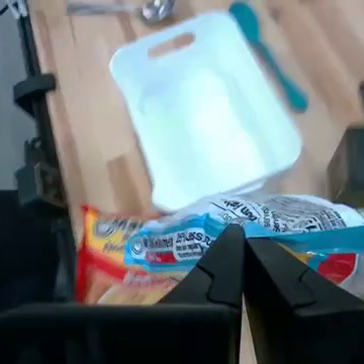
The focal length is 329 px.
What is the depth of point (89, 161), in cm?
39.9
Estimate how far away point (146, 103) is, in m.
0.412
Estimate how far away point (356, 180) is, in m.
0.266
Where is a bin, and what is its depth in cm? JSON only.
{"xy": [203, 106], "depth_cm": 40.1}
